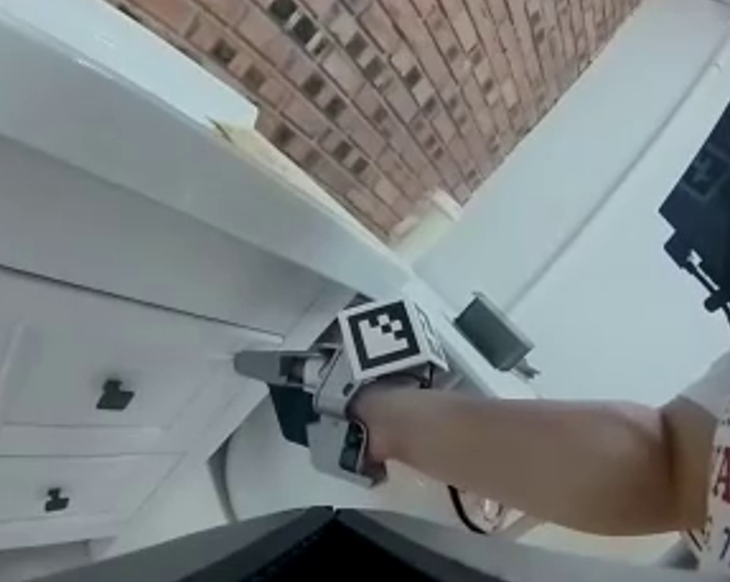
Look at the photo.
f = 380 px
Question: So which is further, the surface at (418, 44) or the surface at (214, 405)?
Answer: the surface at (418, 44)

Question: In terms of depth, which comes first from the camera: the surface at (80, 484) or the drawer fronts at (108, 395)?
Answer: the drawer fronts at (108, 395)

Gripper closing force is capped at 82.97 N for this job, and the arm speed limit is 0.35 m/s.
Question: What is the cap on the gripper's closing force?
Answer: 82.97 N

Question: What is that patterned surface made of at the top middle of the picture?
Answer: It looks like brick.

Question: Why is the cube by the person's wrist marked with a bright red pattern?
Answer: The pattern is black and white, not red.

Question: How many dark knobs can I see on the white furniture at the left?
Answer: Two

